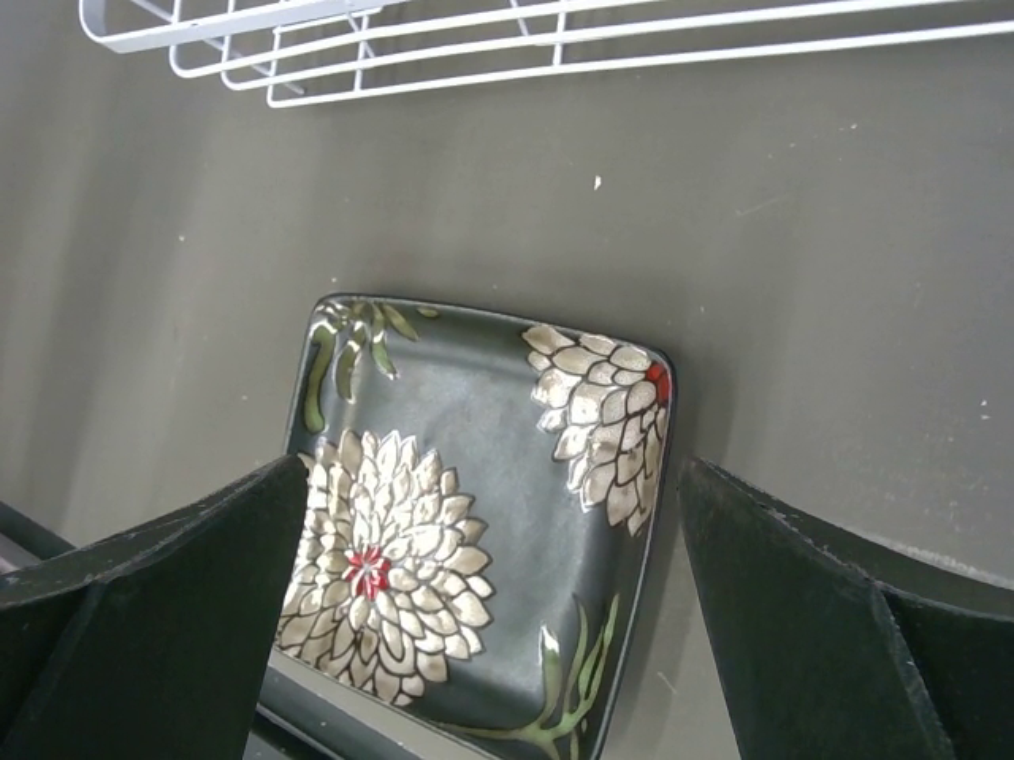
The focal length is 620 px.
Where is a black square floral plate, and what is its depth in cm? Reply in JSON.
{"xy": [480, 447], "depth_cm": 30.8}
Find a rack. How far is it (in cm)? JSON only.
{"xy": [304, 51], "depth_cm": 34.1}
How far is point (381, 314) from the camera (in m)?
0.31
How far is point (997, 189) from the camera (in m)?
0.23
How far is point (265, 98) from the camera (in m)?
0.38
